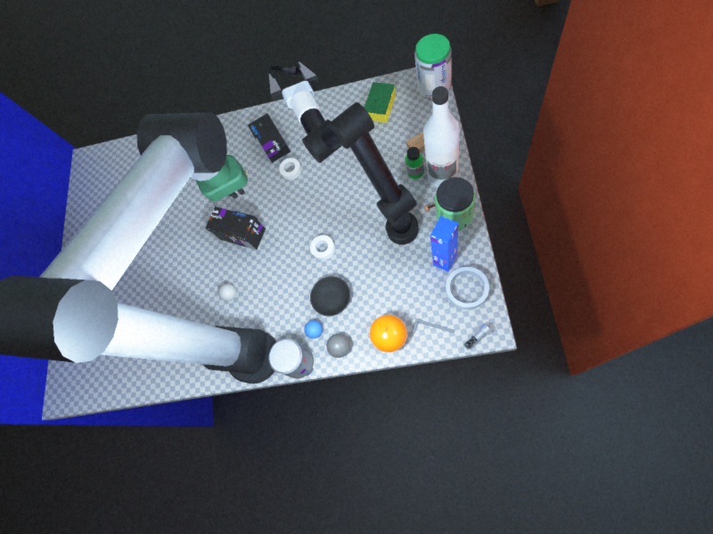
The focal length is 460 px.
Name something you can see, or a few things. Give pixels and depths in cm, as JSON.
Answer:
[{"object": "box", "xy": [268, 138], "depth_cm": 124.1}, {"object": "ball", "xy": [227, 292], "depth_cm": 111.1}]

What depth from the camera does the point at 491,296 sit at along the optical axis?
1.03 m

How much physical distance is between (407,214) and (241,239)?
1.369 feet

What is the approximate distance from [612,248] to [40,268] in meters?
1.49

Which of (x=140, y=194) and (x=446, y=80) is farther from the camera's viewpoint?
(x=446, y=80)

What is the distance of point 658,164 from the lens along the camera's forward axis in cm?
89.0

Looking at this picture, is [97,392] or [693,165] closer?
[693,165]

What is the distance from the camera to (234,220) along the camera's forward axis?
1133 mm

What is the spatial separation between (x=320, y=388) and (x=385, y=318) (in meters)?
1.04

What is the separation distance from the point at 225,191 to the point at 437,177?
499 millimetres

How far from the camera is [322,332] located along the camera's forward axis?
1054 millimetres

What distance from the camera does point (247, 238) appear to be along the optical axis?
3.677 ft

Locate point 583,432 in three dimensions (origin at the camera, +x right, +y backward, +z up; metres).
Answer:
(0.832, -1.683, -0.606)

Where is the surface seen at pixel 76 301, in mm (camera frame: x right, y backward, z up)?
(-307, -502, -38)

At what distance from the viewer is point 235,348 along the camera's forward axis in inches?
35.69

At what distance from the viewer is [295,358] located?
3.123 feet

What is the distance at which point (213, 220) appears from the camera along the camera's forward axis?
1145mm

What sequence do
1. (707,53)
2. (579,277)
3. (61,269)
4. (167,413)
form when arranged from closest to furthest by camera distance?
(61,269) < (707,53) < (579,277) < (167,413)
